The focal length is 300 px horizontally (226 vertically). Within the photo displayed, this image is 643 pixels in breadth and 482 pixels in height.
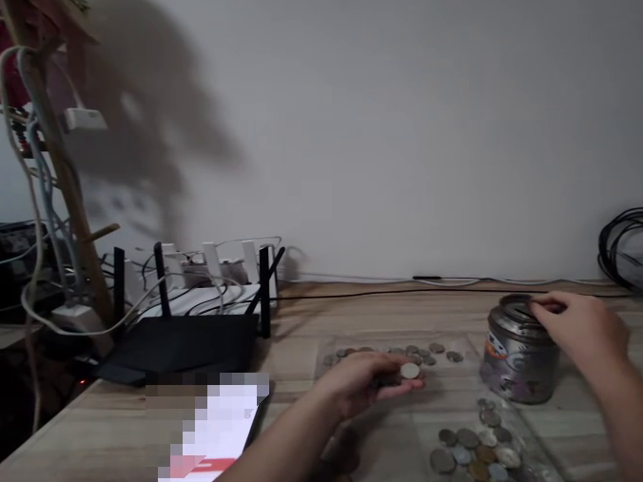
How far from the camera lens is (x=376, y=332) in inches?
22.61

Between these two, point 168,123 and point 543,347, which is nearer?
point 543,347

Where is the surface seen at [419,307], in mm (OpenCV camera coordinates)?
(216, 188, 653)

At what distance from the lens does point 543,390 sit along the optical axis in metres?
0.39

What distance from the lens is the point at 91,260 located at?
2.203 ft

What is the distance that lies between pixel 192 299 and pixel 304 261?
0.27 metres

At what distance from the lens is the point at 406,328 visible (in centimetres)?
57.7

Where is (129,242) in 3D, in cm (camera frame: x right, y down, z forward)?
(-46.6, -0.3, 81.5)

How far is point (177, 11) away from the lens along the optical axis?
5.567ft

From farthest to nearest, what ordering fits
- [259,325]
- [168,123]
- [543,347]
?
1. [168,123]
2. [259,325]
3. [543,347]

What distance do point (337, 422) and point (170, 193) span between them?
66.8cm

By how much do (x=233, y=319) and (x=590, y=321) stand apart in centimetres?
55.7

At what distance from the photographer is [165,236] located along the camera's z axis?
0.79 m

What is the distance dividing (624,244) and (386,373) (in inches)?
31.20

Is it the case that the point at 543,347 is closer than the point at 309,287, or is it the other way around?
the point at 543,347

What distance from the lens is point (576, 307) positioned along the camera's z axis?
1.034ft

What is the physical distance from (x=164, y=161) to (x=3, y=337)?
0.54m

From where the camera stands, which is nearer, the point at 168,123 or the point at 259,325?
the point at 259,325

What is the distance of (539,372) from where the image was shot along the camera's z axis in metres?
0.38

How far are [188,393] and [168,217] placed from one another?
0.49m

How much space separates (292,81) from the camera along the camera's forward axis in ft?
5.86

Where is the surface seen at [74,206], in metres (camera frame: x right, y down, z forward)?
(-0.443, -0.088, 0.606)

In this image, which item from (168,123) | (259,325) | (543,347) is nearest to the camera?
(543,347)
